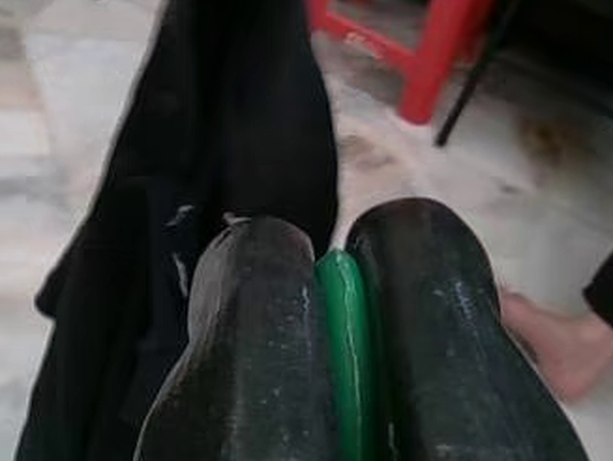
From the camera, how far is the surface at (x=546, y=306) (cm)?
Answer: Its depth is about 127.7 cm.
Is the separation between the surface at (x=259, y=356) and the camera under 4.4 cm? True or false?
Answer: false
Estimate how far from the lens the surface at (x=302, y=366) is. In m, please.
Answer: 0.066 m from the camera.
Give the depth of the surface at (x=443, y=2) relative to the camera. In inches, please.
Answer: Approximately 52.5 in.
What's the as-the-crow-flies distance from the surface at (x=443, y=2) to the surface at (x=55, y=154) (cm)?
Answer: Approximately 71.7 cm.
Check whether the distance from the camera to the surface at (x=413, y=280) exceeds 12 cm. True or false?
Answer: false
